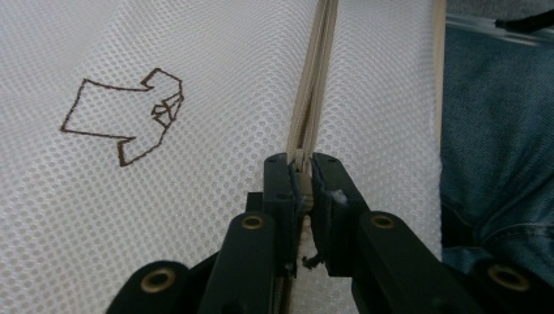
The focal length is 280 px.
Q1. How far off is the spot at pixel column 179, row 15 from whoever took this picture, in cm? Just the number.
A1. 18.7

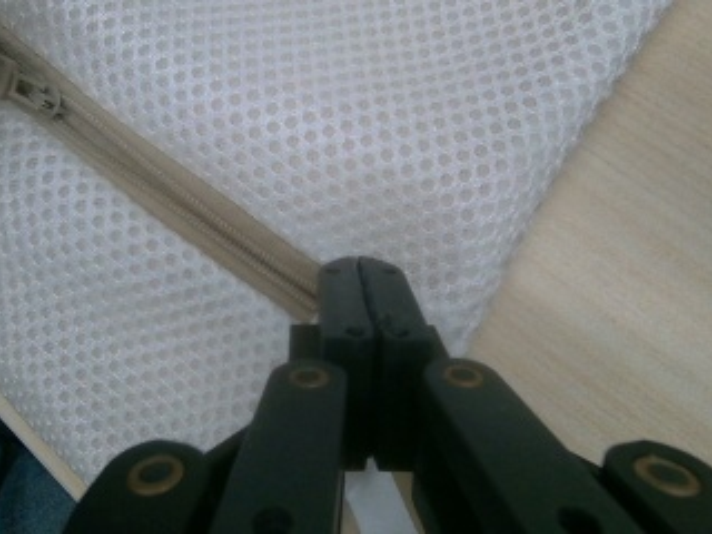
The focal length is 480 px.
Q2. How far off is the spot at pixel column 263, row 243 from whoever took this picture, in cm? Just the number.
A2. 10.2

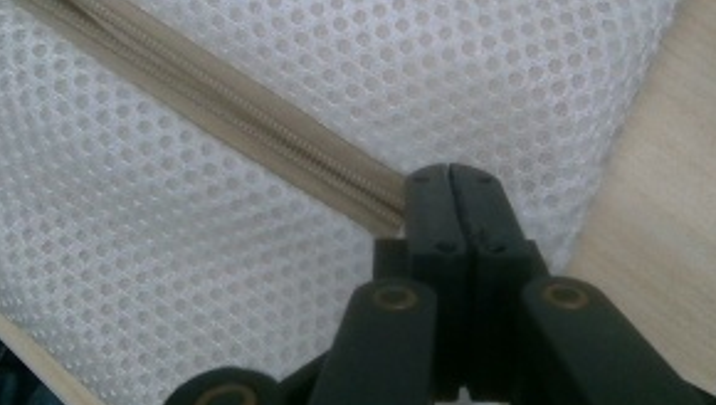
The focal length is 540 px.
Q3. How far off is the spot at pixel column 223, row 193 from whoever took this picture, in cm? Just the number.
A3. 9.6

